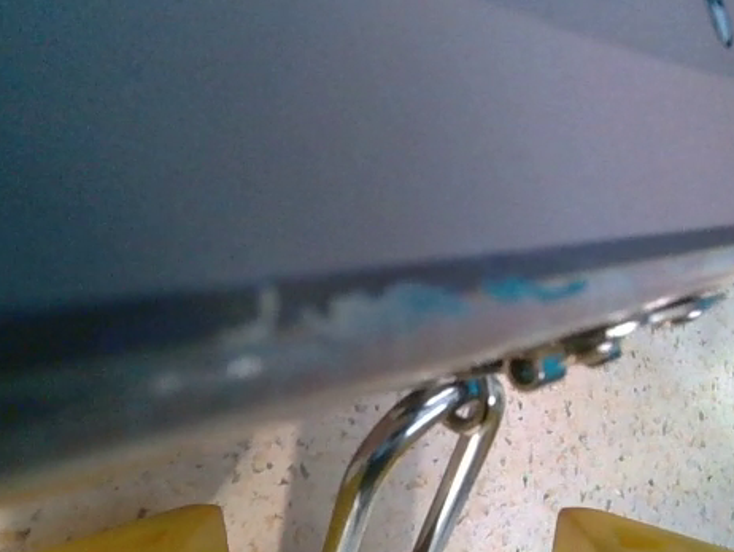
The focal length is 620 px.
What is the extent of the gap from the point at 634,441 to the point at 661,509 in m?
0.024

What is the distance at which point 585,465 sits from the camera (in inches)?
6.60

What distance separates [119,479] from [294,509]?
32 mm

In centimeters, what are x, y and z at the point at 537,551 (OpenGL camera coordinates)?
(4.2, -6.8, -14.8)

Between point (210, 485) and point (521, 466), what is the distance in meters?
0.082

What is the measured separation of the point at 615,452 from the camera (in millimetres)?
179

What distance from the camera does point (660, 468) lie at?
0.192 m

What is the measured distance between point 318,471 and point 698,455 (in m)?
0.159

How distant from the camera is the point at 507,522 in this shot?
143mm

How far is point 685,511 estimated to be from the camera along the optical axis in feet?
0.645

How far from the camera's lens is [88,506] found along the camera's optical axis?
0.090 metres

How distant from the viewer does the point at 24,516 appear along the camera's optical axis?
0.278 feet

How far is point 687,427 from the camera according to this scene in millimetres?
209

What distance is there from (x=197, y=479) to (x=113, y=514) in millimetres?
14

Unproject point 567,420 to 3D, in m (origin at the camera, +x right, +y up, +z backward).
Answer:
(0.055, -0.040, -0.167)

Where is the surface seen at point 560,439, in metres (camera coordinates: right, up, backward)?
(0.052, -0.044, -0.163)

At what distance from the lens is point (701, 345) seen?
230 millimetres
